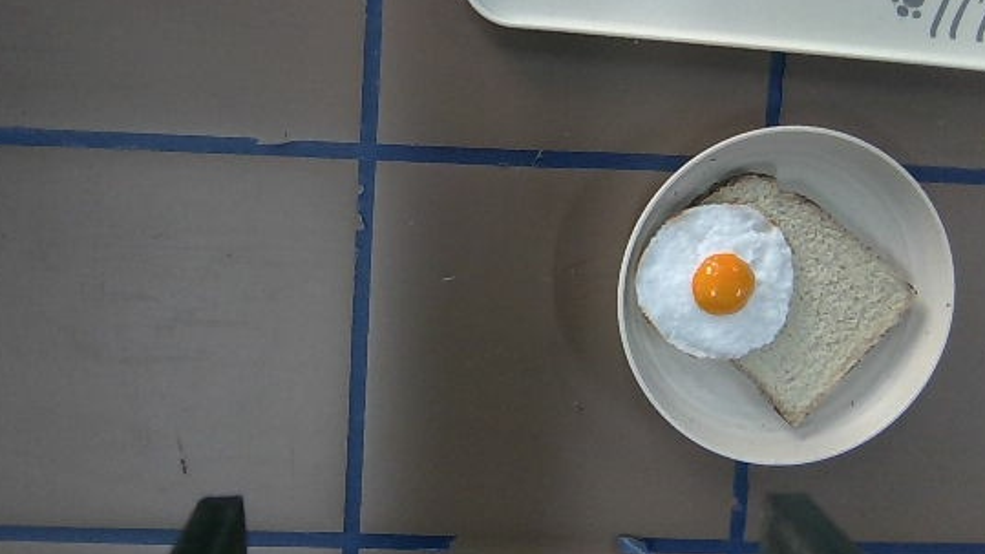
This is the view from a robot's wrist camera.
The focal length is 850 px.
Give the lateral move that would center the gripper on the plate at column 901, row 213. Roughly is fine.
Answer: 10 in to the right
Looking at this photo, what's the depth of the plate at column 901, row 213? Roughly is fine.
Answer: approx. 20 in
